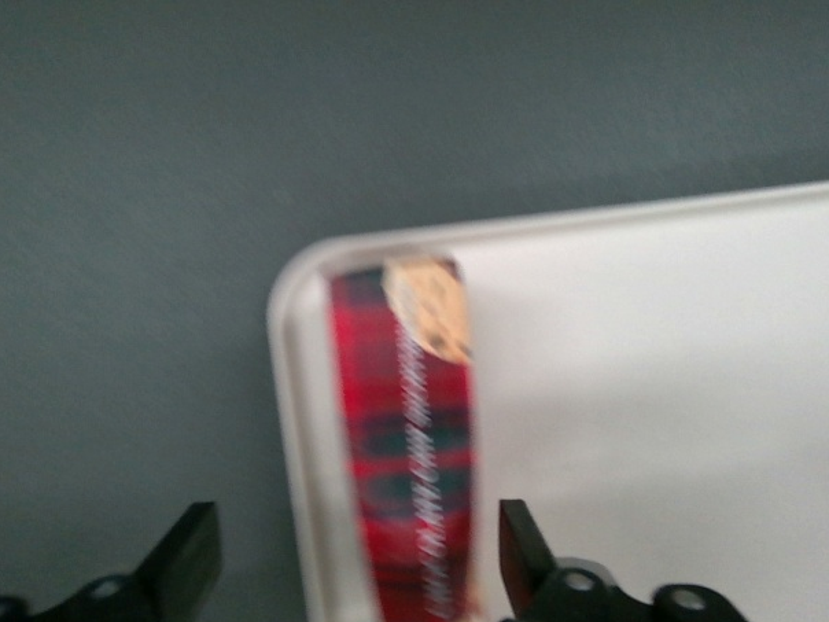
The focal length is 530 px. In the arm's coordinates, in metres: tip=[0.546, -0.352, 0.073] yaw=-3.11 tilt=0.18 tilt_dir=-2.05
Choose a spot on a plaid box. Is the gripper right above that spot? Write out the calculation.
Plaid box: at (404, 440)
Spot straight below the gripper: (354, 507)
Gap right in the picture ≈ 0.014 m
Gap up in the picture ≈ 0.024 m
Picture right, in the arm's axes = (cos(yaw), sin(yaw)) = (cos(-3.11), sin(-3.11)) = (-1.000, -0.032)
Picture up, in the arm's axes = (-sin(yaw), cos(yaw)) = (0.032, -1.000)
Move = gap right × picture right + gap up × picture up = 0.014 × (-1.000, -0.032) + 0.024 × (0.032, -1.000) = (-0.013, -0.024) m
New position = tip + move = (0.546, -0.352) + (-0.013, -0.024) = (0.533, -0.376) m
Length of the move = √((-0.013)² + (-0.024)²) = 0.027 m
Lined up (within 0.02 m)? 0.027 ≥ 0.02, so no
